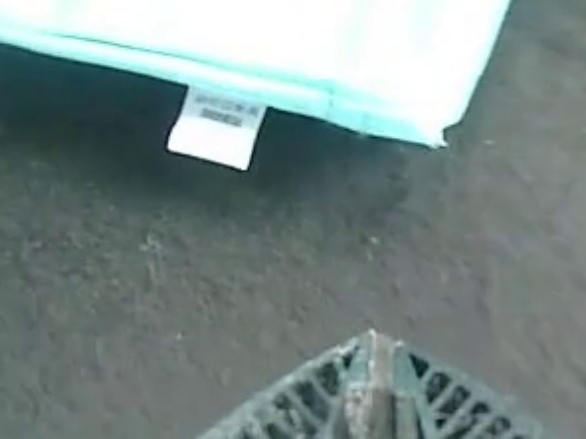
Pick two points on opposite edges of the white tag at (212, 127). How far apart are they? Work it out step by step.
Physical size ≈ 1.6 cm
Edge pixels: (177, 118), (255, 139)
Size in pixels = √((255 − 177)² + (139 − 118)²) = 81 px
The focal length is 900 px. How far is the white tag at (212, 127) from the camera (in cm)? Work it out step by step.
Distance = focal length × physical size ÷ size in pixels = 900 × 1.6 ÷ 81 = 17.8 cm
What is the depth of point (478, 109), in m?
0.18
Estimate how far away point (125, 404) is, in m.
0.17
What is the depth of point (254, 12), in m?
0.16
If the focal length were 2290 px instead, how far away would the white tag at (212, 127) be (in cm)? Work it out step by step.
Distance = focal length × physical size ÷ size in pixels = 2290 × 1.6 ÷ 81 = 45.2 cm
